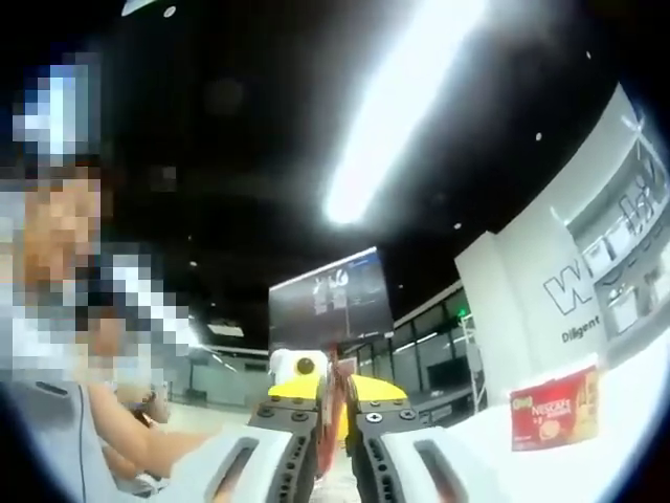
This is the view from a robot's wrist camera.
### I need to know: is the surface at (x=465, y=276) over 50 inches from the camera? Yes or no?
Yes

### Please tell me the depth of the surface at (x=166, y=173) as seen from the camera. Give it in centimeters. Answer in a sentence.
Looking through the camera, the surface at (x=166, y=173) is about 161.0 centimeters away.

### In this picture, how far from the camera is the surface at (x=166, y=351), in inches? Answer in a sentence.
The distance from the camera to the surface at (x=166, y=351) is 151.9 inches.

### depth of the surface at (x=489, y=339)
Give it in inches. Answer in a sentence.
The surface at (x=489, y=339) is at a depth of 83.0 inches.

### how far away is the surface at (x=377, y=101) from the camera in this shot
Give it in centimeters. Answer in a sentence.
The camera sees the surface at (x=377, y=101) at a depth of 115.1 centimeters.

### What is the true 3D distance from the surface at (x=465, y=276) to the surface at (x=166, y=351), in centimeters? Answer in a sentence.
The direct distance between the surface at (x=465, y=276) and the surface at (x=166, y=351) works out to 616.8 centimeters.

